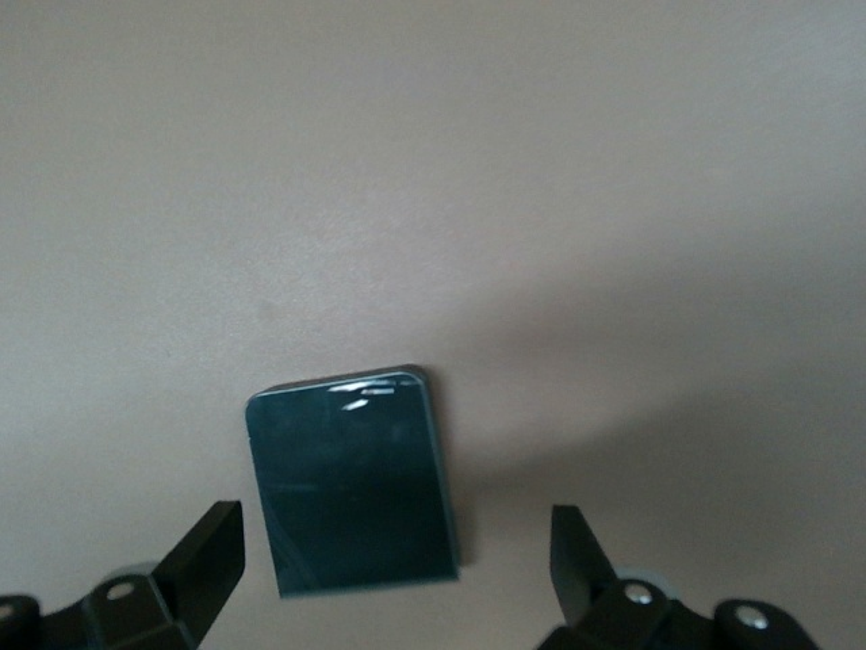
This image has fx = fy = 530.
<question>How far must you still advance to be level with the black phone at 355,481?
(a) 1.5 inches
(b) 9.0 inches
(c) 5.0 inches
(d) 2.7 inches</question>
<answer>(a)</answer>
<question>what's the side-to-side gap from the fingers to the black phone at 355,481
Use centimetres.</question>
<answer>left by 2.0 centimetres</answer>
